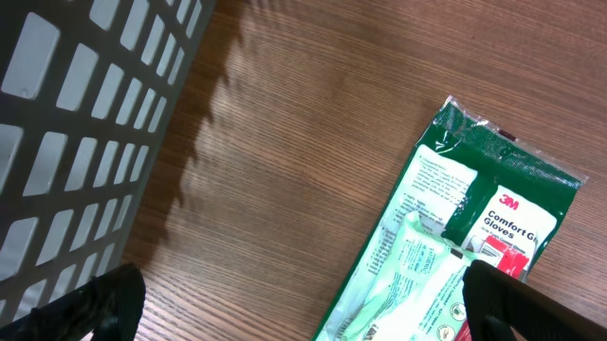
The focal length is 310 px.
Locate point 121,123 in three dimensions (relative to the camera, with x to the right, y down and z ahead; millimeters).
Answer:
(-102, -27, 171)

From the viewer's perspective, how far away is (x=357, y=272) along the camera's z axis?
257 millimetres

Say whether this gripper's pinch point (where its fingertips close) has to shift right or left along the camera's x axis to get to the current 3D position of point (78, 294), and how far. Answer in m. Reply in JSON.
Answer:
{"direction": "left", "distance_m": 0.052}

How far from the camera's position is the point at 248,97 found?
0.268m

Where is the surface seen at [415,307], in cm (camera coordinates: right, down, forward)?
(8.4, 10.3, 23.1)

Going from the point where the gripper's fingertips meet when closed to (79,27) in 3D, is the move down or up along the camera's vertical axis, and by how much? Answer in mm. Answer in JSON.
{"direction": "up", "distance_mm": 88}

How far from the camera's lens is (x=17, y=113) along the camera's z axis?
0.336 ft

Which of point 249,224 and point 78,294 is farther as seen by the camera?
point 249,224

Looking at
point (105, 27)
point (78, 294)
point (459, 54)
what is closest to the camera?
point (78, 294)

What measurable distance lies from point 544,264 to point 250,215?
0.852ft

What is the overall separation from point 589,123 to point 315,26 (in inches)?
10.11

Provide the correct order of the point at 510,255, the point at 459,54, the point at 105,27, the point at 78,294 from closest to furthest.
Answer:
1. the point at 78,294
2. the point at 105,27
3. the point at 510,255
4. the point at 459,54

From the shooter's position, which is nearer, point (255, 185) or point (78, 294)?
point (78, 294)

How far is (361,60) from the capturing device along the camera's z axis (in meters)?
0.269

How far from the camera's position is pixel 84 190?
0.520 ft

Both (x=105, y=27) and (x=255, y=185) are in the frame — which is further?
(x=255, y=185)

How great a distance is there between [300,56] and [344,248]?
172 mm

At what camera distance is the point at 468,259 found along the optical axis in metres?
0.232

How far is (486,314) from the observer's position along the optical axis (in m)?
0.077

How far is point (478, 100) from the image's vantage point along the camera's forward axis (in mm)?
269

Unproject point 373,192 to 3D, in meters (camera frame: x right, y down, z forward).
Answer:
(0.059, 0.019, 0.266)

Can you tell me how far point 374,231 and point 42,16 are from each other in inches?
9.39

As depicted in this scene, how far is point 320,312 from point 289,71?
8.27 inches

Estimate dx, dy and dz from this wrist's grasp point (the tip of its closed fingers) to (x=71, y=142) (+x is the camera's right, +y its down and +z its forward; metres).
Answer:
(-0.101, -0.046, 0.038)

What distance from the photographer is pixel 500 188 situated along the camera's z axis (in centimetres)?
25.2

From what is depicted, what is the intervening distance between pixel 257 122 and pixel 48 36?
17.0 cm

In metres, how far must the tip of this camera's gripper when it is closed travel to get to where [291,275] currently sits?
0.178
